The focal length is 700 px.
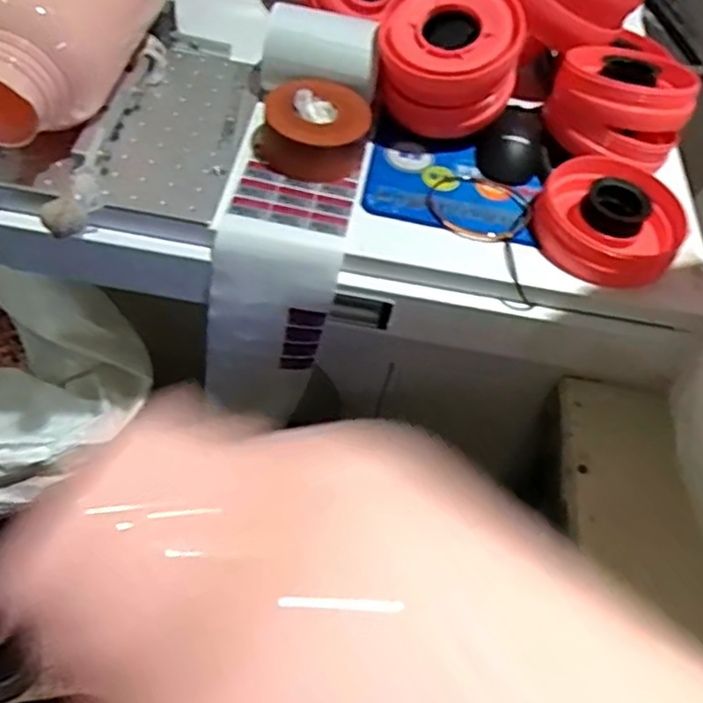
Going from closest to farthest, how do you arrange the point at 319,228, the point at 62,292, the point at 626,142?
the point at 319,228 → the point at 626,142 → the point at 62,292

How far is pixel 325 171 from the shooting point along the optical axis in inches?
24.73

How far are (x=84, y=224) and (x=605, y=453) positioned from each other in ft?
1.63

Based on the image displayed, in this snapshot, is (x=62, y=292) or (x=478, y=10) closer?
(x=478, y=10)

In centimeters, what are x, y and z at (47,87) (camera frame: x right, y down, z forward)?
(-22.4, -19.5, 50.9)

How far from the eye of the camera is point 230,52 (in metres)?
0.69

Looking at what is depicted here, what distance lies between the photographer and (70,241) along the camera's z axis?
59.0 centimetres

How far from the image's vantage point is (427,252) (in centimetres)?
59.6

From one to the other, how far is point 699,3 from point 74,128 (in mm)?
1274

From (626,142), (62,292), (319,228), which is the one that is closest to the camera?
(319,228)

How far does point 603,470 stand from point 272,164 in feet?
1.33

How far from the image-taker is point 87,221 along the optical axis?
568mm

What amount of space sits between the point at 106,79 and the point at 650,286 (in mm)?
492

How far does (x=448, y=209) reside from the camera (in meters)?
0.62

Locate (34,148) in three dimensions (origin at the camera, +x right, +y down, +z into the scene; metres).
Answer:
(-0.253, -0.163, 0.554)

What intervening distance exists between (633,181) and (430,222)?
180 mm

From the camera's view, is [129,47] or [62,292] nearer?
[129,47]

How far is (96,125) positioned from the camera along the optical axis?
0.57 meters

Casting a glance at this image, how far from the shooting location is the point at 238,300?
0.61 meters

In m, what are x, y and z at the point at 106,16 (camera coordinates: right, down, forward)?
(-0.199, -0.272, 0.556)

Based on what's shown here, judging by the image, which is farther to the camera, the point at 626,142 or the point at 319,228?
the point at 626,142

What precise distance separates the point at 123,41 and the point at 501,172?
0.36 metres

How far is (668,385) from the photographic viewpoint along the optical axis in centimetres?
65.0
